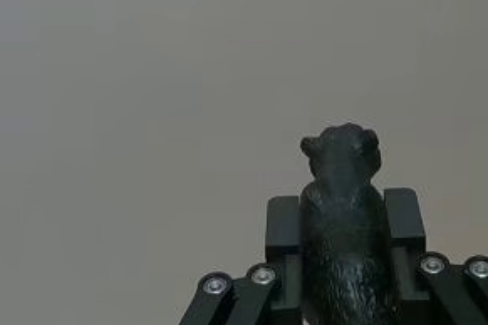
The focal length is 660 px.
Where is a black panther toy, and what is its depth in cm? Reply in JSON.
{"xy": [346, 232], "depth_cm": 16.7}
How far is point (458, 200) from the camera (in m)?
0.338
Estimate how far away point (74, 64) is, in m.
0.220
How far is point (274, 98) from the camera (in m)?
0.261
